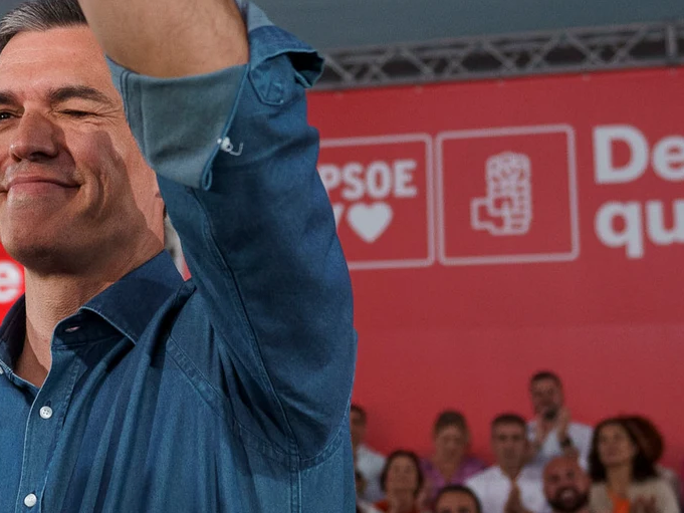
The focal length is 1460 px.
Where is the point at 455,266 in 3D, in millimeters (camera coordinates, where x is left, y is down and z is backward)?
(-513, 43, -6740)

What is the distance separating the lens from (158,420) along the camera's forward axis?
124 cm

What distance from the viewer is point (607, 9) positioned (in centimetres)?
786

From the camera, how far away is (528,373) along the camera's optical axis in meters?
6.65

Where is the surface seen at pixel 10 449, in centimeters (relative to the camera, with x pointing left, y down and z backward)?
(30, 17, -129)

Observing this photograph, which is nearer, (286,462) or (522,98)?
(286,462)

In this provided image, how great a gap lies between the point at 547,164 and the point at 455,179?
42 centimetres

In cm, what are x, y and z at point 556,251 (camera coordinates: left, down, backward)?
(-95, -3, -664)

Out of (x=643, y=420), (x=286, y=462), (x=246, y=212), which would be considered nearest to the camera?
(x=246, y=212)

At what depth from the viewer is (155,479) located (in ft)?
3.97

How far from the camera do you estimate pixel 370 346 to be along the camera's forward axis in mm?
6773

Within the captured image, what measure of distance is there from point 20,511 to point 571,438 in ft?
17.7

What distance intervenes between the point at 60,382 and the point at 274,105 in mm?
492

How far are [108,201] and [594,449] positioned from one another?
4809 millimetres

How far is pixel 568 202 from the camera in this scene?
6.65 meters

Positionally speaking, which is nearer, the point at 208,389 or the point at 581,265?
the point at 208,389

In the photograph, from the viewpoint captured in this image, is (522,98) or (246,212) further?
(522,98)

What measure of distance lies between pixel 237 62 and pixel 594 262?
586 cm

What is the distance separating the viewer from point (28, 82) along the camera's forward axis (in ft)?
4.62

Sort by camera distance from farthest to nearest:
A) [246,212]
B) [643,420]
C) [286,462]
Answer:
[643,420] > [286,462] > [246,212]

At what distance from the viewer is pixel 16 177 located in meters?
1.36

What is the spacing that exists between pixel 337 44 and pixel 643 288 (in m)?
2.72

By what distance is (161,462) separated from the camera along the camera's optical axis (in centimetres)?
121
